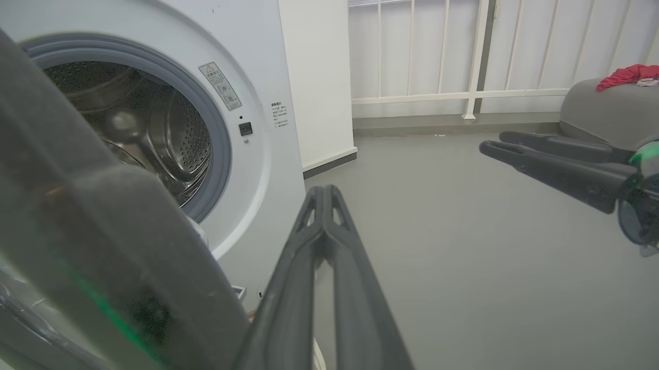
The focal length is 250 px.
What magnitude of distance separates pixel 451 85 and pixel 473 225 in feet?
4.168

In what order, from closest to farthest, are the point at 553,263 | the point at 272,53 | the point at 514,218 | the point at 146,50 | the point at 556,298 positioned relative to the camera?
the point at 146,50
the point at 272,53
the point at 556,298
the point at 553,263
the point at 514,218

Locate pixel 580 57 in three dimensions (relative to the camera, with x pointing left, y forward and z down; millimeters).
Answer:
(-1616, 1504, -768)

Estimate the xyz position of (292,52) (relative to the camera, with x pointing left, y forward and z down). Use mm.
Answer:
(141, 1032, -516)

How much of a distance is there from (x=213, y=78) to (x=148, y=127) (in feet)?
1.378

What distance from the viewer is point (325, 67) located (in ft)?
3.805

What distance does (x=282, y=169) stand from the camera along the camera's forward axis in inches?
20.55

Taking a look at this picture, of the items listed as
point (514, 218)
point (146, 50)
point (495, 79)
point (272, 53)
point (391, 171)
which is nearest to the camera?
point (146, 50)

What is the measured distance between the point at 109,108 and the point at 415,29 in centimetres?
173.9

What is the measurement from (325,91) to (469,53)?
1.131 meters

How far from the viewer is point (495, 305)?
2.017ft

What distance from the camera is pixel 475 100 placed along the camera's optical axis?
1786mm

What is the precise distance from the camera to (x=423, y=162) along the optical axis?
1.358 m

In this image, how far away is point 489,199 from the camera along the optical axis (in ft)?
3.326

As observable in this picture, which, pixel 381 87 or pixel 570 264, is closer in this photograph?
pixel 570 264

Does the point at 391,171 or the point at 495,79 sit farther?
the point at 495,79

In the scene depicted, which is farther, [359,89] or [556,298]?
[359,89]

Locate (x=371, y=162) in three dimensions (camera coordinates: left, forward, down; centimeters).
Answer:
(-24.9, 142.1, -8.3)

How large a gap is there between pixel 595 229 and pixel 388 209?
0.696m

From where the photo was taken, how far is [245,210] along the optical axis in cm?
52.0

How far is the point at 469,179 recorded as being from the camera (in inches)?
45.96

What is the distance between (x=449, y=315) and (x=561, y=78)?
6.193ft

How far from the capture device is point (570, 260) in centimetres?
70.2
